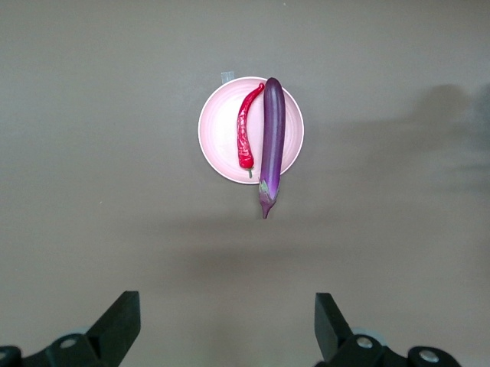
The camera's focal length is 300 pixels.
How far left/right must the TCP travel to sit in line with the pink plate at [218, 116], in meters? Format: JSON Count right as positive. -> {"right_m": -0.045}
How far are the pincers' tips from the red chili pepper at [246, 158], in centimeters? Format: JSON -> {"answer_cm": 40.7}
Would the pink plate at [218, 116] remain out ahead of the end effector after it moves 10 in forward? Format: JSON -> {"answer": true}
